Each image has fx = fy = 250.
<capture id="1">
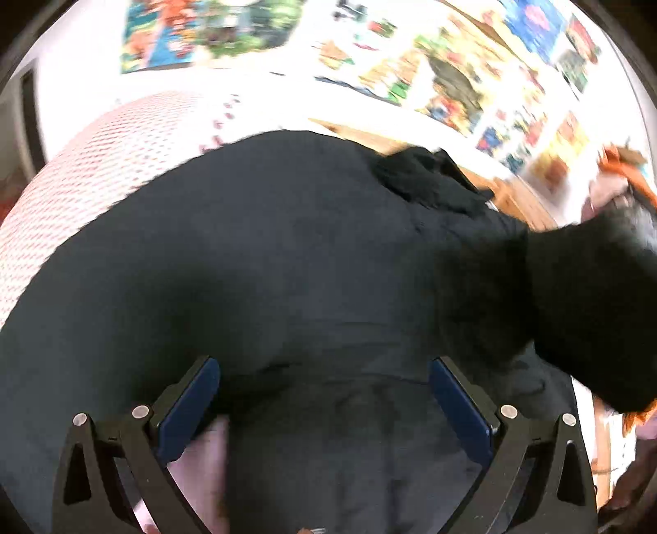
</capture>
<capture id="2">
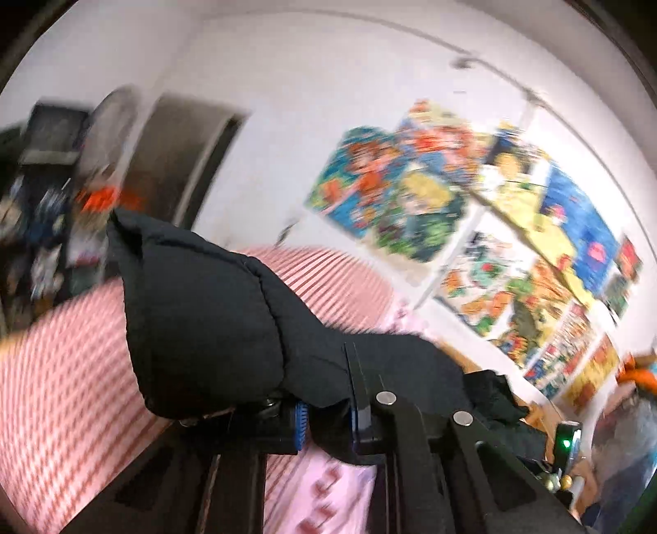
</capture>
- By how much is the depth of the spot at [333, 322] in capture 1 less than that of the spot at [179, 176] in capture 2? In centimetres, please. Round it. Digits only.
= 84
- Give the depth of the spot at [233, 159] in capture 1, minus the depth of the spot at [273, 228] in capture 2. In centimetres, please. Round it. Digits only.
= -72
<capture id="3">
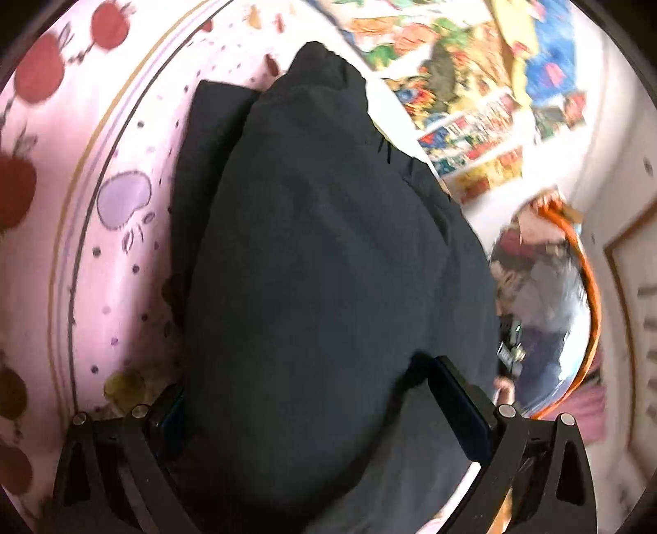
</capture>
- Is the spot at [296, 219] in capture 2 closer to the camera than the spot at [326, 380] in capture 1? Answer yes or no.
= No
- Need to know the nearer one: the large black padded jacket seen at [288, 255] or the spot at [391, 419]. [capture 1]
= spot at [391, 419]
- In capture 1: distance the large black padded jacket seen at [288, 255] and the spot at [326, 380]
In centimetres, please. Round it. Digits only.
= 11
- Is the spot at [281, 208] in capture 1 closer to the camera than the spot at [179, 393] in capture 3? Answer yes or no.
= No
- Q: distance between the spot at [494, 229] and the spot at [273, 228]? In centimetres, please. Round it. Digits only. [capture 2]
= 80
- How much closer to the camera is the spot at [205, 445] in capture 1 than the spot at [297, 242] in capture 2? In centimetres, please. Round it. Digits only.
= 78
